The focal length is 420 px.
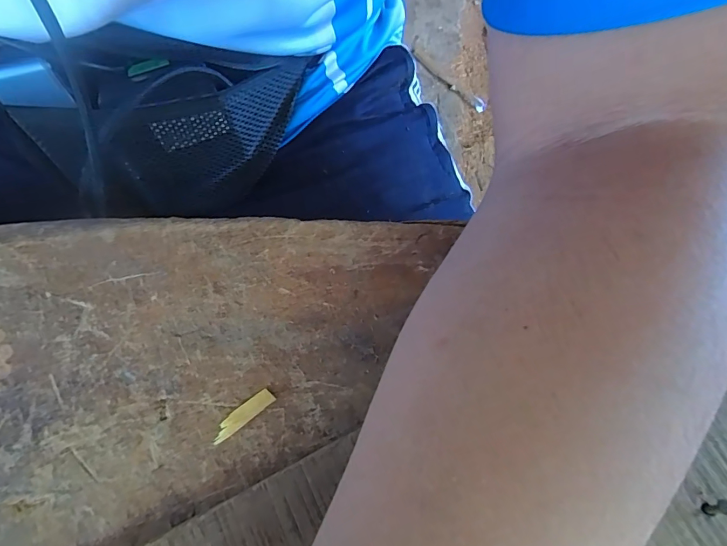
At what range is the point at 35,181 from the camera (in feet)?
1.111

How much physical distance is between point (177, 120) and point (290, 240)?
0.541 ft

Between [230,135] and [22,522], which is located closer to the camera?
[22,522]

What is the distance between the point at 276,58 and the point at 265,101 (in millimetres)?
33

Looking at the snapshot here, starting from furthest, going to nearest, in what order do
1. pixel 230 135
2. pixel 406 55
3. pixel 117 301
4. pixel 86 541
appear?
pixel 406 55 > pixel 230 135 > pixel 117 301 > pixel 86 541

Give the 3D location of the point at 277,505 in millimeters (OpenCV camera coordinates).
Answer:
(-30, 82, 147)

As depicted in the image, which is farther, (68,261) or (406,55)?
(406,55)

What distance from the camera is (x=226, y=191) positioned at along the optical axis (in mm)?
348

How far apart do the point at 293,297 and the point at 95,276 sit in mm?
87

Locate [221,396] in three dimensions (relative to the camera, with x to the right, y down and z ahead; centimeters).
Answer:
(-5.8, 5.0, 17.0)

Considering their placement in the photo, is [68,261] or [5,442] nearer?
[5,442]

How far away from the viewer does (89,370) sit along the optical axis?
6.72 inches

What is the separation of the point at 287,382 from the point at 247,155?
22.3 centimetres

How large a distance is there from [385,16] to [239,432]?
35.7 centimetres

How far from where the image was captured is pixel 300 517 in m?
0.146

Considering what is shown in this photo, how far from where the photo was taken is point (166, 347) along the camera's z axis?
174 millimetres

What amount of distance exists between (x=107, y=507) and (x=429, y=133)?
350 mm

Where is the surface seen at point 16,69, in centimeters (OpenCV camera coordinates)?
(-20.9, -12.3, 25.1)

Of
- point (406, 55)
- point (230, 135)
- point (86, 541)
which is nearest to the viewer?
point (86, 541)

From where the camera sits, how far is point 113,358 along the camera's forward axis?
172 millimetres

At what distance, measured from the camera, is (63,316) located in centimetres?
17.7

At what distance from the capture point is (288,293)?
18.4 cm

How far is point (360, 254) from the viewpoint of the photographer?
191mm
